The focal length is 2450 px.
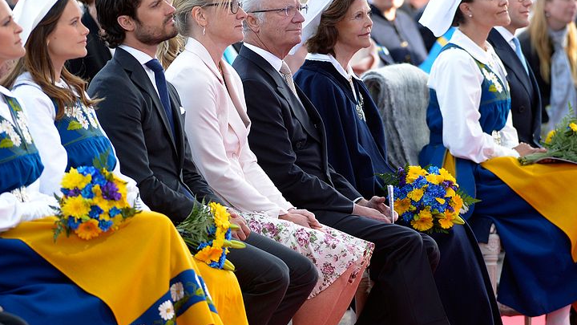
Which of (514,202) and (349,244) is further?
(514,202)

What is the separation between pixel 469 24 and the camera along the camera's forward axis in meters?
11.3

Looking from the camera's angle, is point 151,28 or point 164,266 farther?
point 151,28

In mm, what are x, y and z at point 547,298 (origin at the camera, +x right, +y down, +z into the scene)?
(1122, 586, 10606)

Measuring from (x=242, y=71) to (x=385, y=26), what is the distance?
6.21 meters

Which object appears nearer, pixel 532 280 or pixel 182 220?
pixel 182 220

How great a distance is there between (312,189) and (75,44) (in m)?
1.83

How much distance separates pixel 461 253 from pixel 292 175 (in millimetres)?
808

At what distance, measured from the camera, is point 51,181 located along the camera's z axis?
7491mm

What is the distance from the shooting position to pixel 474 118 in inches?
425

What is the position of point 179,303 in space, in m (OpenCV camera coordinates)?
(-0.32, 0.41, 7.13)

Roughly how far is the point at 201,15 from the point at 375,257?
44.8 inches

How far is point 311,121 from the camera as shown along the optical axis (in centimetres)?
984

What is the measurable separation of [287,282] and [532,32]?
297 inches

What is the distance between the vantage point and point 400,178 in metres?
9.93

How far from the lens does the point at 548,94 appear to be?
15284mm

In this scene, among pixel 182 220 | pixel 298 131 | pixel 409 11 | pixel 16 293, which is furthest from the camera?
pixel 409 11

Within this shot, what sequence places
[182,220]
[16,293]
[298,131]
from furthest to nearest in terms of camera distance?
[298,131], [182,220], [16,293]

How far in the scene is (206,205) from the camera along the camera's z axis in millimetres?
8211

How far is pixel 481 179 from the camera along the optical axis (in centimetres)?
1086

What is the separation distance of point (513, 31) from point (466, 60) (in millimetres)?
1553

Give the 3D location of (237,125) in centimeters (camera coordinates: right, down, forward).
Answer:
(-19, -14, 905)

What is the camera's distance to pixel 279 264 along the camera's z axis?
8024mm
